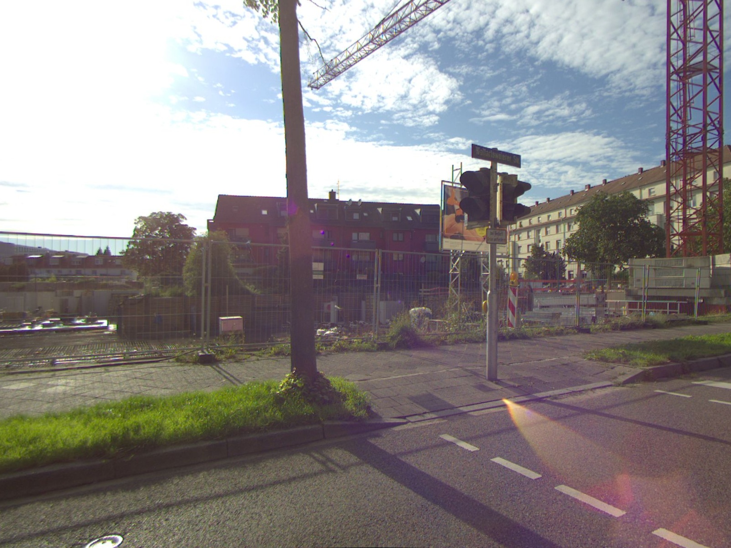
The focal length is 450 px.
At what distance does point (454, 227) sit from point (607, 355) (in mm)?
6630

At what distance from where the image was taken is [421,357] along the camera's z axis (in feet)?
26.3

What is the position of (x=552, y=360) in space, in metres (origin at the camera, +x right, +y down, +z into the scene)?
(3.40, 1.51, 8.08)

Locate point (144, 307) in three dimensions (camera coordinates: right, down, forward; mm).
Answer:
(-18693, 2685, 38500)

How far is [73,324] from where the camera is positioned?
42.9 meters

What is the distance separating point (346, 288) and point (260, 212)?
1983cm

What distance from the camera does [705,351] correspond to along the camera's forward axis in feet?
29.8

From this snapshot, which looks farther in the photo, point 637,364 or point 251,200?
point 251,200

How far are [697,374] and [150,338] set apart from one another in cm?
3200

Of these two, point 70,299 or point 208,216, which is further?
point 208,216

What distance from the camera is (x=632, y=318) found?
14.4 metres

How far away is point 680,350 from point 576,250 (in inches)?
1643

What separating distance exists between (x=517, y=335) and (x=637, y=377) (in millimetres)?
3775

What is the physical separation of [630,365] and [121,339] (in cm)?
3280

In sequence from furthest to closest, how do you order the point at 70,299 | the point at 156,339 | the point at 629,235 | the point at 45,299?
1. the point at 45,299
2. the point at 70,299
3. the point at 629,235
4. the point at 156,339

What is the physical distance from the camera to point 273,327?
3867 centimetres

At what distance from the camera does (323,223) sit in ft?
206

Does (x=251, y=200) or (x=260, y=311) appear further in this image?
(x=251, y=200)

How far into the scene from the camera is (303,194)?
5349 millimetres

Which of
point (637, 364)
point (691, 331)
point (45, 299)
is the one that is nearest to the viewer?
point (637, 364)

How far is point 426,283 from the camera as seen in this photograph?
5415 cm

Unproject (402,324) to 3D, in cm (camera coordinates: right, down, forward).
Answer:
(82, 108, 992)

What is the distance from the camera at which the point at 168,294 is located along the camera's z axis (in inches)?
1554
